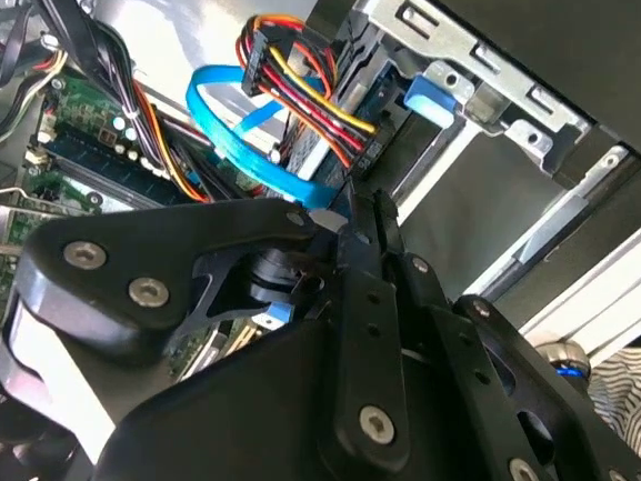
**Question:** Can you estimate how far point [570, 220] is from point [117, 380], in cm?
**Answer:** Roughly 14.7 centimetres in a straight line.

**Question:** Tell me by how much point [540, 349] is farther from the camera than point [419, 197]. [cm]
**Answer:** Estimated 26.0 centimetres.

**Question:** What's the z-distance of point [364, 129] from the camera, in cm?
**Answer:** Its depth is about 15.0 centimetres.

**Question:** Given point [302, 343] and point [51, 181], return the one farther from the camera.
**Answer:** Probably point [51, 181].

**Question:** Estimate the distance between the camera and point [117, 380]. [cm]
**Answer:** Point [117, 380] sits about 7.0 centimetres away.

